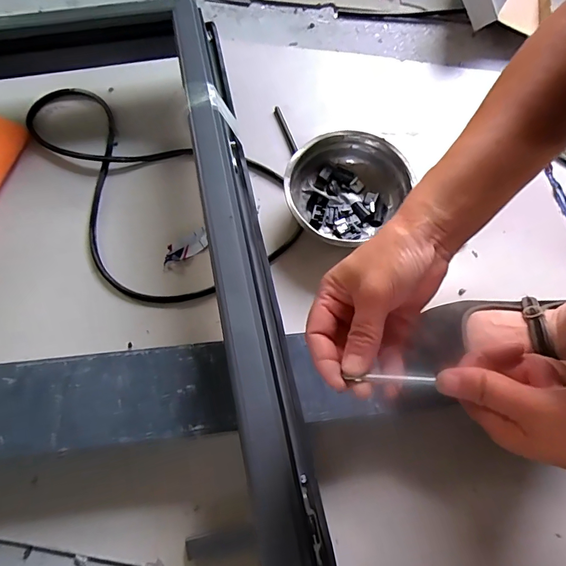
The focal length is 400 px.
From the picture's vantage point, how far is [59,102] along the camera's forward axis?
0.679 meters

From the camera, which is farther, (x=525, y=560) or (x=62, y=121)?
(x=62, y=121)

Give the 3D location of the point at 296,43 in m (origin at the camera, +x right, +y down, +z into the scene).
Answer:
(0.027, -0.459, 0.768)

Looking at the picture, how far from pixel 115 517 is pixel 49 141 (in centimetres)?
55.1

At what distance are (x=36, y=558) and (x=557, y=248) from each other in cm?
78.1

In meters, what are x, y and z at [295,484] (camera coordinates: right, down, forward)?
(0.012, 0.188, 0.375)

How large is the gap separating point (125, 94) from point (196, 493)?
641 mm

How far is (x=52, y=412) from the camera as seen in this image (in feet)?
1.408

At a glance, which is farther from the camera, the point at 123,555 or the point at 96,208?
the point at 96,208

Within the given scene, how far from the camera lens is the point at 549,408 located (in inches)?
8.88

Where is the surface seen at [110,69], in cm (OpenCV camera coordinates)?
(-28.3, -34.8, 65.6)

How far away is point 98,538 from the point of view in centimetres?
43.5

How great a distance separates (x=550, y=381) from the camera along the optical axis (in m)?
0.246

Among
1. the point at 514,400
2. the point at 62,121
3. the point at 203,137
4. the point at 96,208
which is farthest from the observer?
the point at 62,121

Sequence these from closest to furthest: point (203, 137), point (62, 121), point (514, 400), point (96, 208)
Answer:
point (514, 400) < point (203, 137) < point (96, 208) < point (62, 121)

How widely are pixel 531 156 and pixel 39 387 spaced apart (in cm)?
51.4

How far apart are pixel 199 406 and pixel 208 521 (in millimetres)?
128

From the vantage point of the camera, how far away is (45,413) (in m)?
0.429

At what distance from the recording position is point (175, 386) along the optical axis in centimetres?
44.3

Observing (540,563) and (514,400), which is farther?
(540,563)

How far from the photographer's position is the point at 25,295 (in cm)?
54.8

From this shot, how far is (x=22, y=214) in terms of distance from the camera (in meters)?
0.594

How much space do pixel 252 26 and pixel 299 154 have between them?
0.396 meters
